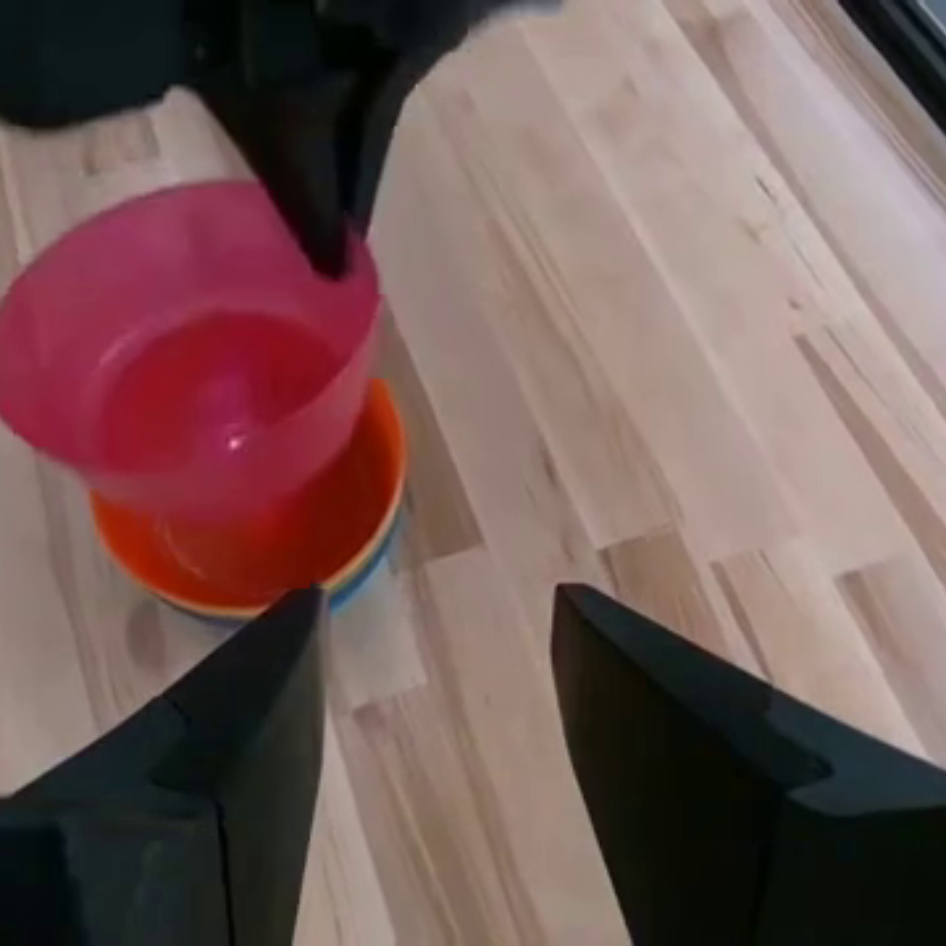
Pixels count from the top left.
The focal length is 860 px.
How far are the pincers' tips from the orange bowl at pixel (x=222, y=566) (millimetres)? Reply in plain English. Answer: Around 233 millimeters to the orange bowl.
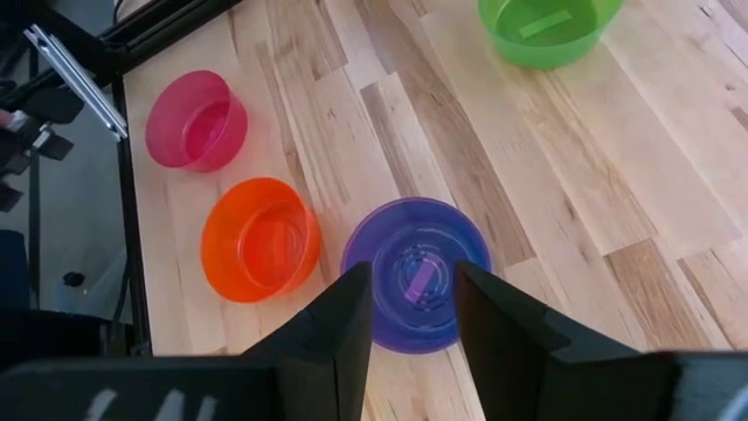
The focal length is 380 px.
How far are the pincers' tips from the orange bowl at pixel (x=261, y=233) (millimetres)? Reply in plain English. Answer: Around 326 millimeters to the orange bowl at pixel (x=261, y=233).
